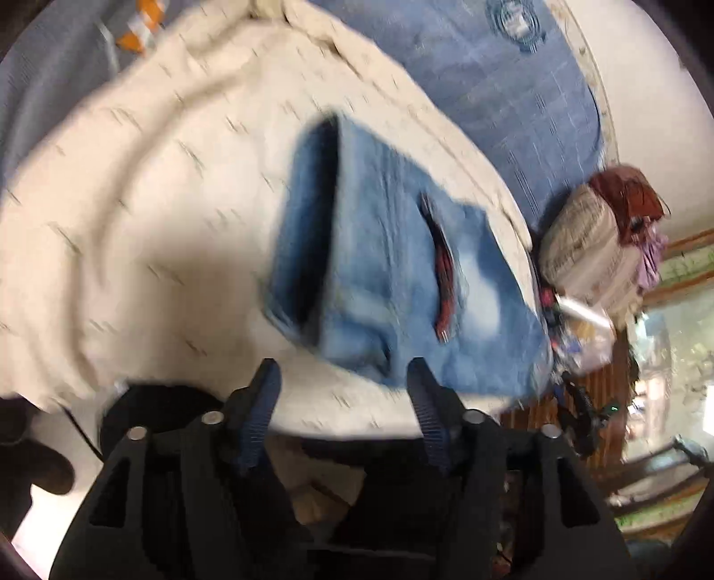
Operator: Camera distance of the cream quilt near (134, 200)?
Robot: 12.4 centimeters.
Operator: Which has the larger depth value, the spot at pixel (226, 282) or the spot at pixel (490, 376)?
Robot: The spot at pixel (490, 376).
Operator: I need the actual distance from the cream quilt near (134, 200) to the spot at pixel (440, 159), not the on-screen one.
Robot: 39.4 centimeters.
Operator: So which is further, the spot at pixel (412, 275) or the spot at pixel (408, 122)?
Robot: The spot at pixel (408, 122).
Operator: Give the 3D distance separating the spot at pixel (252, 343) and the spot at pixel (284, 327).
Robot: 2.3 centimeters.
Operator: What depth does the camera see the spot at pixel (440, 159) at?
Robot: 36.7 centimeters.
Operator: How far is the spot at pixel (412, 275) from the spot at pixel (408, 122)?
Robot: 29.3 centimeters.
